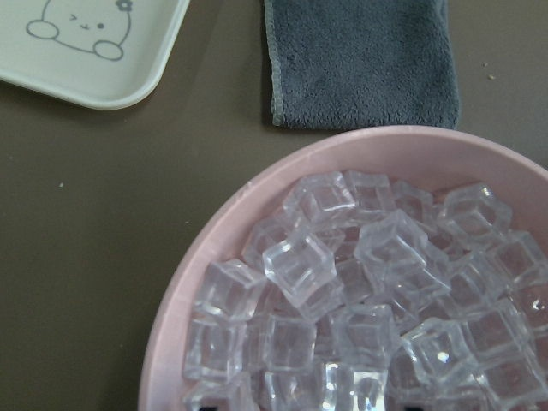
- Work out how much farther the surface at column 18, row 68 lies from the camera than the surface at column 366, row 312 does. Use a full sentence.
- The front-to-back separation from the surface at column 366, row 312 back to the surface at column 18, row 68 is 2.3 inches.
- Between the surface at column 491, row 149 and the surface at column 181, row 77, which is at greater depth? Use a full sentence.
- Of the surface at column 491, row 149 and the surface at column 181, row 77, the more distant from the viewpoint is the surface at column 181, row 77.
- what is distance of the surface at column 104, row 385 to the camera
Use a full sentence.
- The camera is separated from the surface at column 104, row 385 by 8.5 inches.
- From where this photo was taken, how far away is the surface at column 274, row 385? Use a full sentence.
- In this image, the depth of the surface at column 274, row 385 is roughly 6.8 inches.
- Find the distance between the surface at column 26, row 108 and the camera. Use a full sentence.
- Relative to the camera, the surface at column 26, row 108 sits at a depth of 9.3 inches.
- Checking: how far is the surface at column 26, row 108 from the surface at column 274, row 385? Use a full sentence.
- The segment joining the surface at column 26, row 108 and the surface at column 274, row 385 has a length of 8.3 inches.
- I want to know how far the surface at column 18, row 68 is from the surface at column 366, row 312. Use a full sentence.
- The 3D distance between the surface at column 18, row 68 and the surface at column 366, row 312 comes to 9.6 inches.
